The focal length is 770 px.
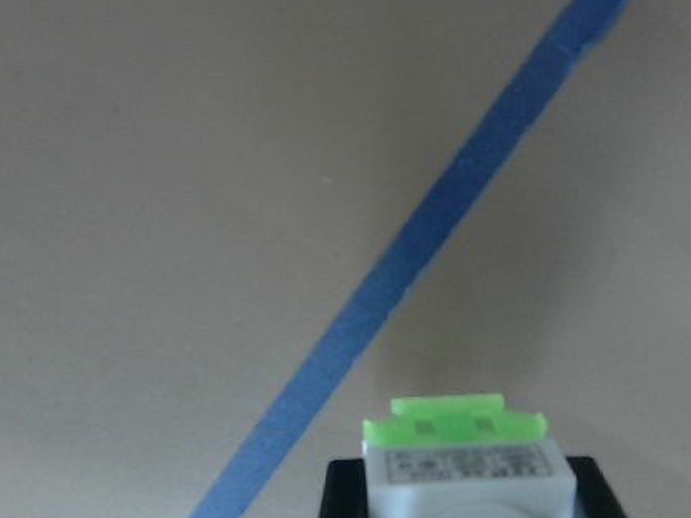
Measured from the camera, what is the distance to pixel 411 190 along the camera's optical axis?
164mm

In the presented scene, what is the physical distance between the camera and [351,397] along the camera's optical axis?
0.175 meters

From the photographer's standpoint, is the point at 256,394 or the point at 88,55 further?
the point at 256,394

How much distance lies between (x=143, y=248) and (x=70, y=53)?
0.135 feet

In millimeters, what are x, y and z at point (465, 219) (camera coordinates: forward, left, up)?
(166, -26, 9)

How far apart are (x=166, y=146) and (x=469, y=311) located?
0.242 ft

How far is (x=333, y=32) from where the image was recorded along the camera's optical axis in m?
0.154

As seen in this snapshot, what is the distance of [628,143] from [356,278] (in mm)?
67

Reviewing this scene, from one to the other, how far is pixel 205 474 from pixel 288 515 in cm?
2.2

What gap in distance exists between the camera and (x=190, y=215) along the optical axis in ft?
0.533

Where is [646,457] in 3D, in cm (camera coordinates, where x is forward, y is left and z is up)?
(18.3, -7.3, -4.8)

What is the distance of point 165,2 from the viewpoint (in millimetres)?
151

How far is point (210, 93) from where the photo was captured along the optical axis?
156mm

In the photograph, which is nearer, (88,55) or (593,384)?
(88,55)

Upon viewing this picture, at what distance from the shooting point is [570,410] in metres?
0.179

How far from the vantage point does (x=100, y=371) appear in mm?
170
